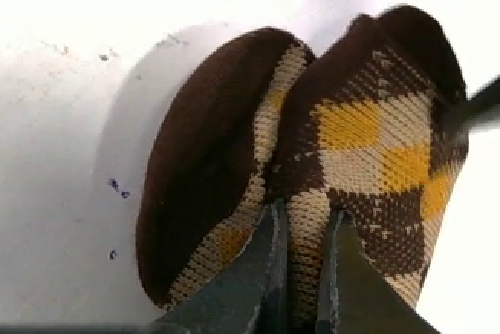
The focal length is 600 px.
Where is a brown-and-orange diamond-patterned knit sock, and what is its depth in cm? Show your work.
Pixel: (366, 147)
Edge pixels: (270, 181), (443, 214)
Apparent size = √((443 − 270)² + (214 − 181)²) = 176 px
Real size ≈ 4.6 cm
Depth = focal length × real size / apparent size = 600 × 4.6 / 176 = 15.7 cm
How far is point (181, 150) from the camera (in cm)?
14.4
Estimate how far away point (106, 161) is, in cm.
14.6
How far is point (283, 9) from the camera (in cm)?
19.6
